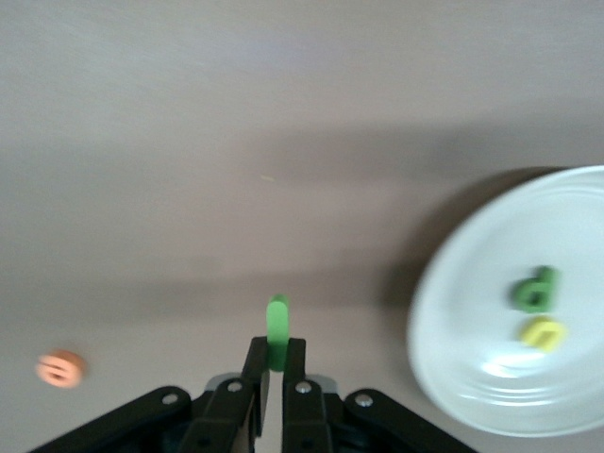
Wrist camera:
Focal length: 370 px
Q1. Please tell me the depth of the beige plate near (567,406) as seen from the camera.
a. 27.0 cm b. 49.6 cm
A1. a

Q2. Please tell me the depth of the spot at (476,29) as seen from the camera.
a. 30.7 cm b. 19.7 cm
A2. b

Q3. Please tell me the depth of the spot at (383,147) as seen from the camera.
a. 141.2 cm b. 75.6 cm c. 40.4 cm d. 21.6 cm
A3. d

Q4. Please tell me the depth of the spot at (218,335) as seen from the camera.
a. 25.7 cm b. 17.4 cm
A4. a

